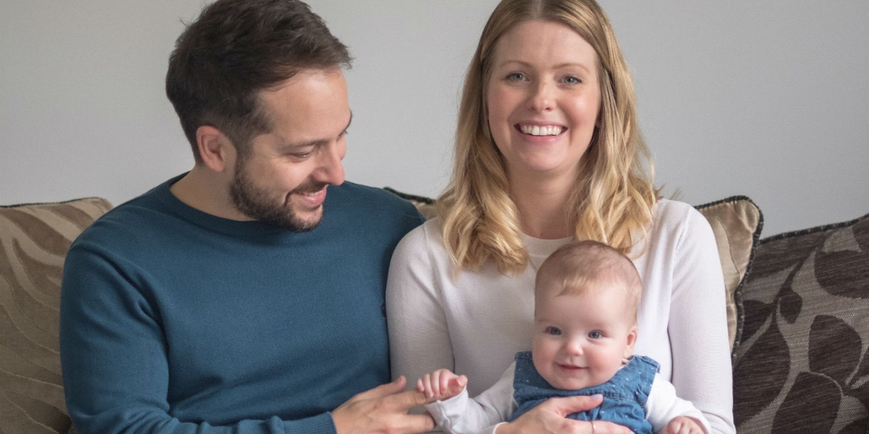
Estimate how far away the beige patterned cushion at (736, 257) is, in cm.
225.4
